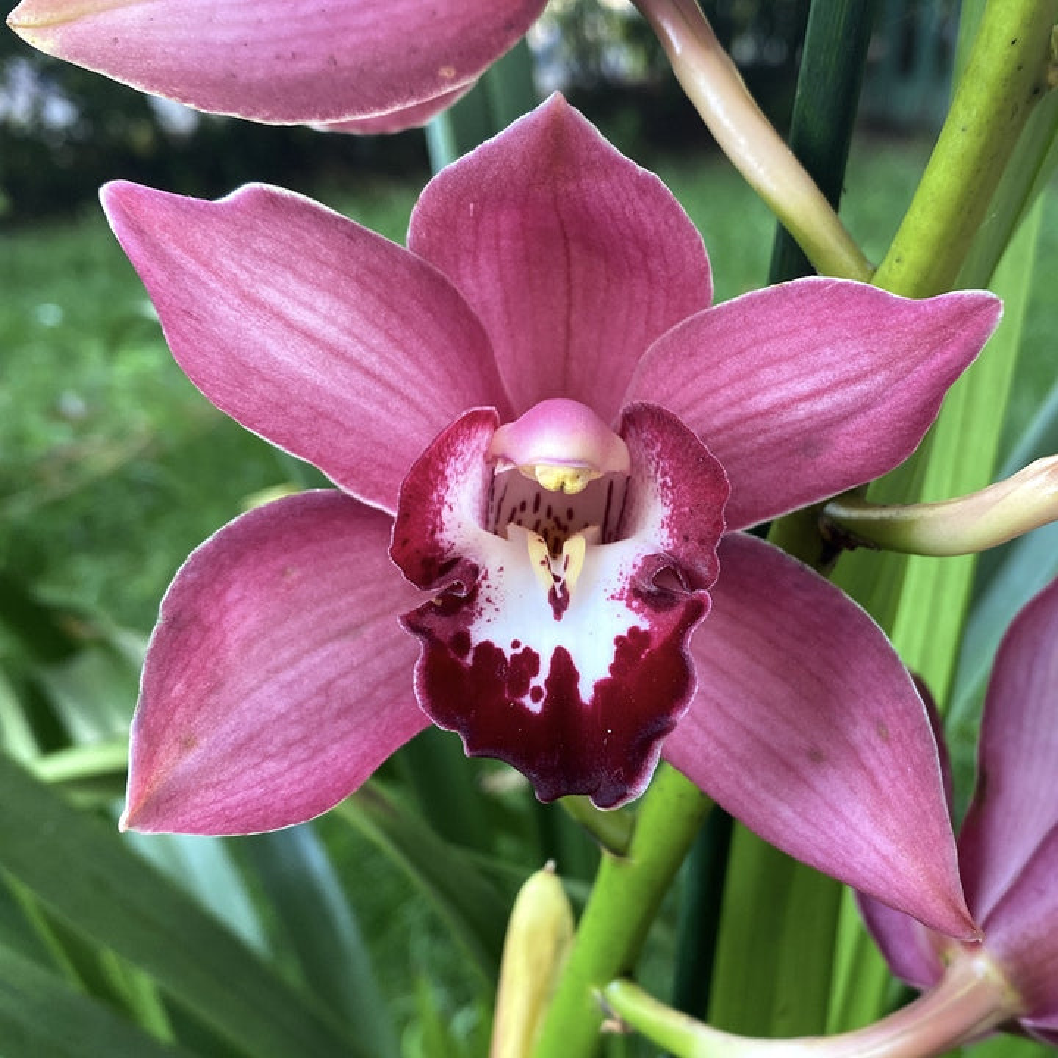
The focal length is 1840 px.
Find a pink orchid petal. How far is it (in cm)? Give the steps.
Pixel: (817, 736)
Edge pixels: (720, 545), (952, 933)
Span in pixels = √((952 - 720)² + (933 - 545)²) = 452 px
Actual span ≈ 4.8 cm
Depth = focal length · actual span / span in pixels = 1840 · 4.8 / 452 = 19.5 cm
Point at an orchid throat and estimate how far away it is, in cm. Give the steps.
Pixel: (562, 588)
Edge pixels: (556, 797), (562, 400)
Span in pixels = √((562 - 556)² + (797 - 400)²) = 397 px
Actual span ≈ 4.1 cm
Depth = focal length · actual span / span in pixels = 1840 · 4.1 / 397 = 19.0 cm
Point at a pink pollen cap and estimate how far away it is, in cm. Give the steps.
Pixel: (560, 440)
Edge pixels: (495, 432), (626, 445)
Span in pixels = √((626 - 495)² + (445 - 432)²) = 132 px
Actual span ≈ 1.4 cm
Depth = focal length · actual span / span in pixels = 1840 · 1.4 / 132 = 19.5 cm
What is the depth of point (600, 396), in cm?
20.3
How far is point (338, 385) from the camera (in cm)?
19.1
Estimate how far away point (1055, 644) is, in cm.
20.5
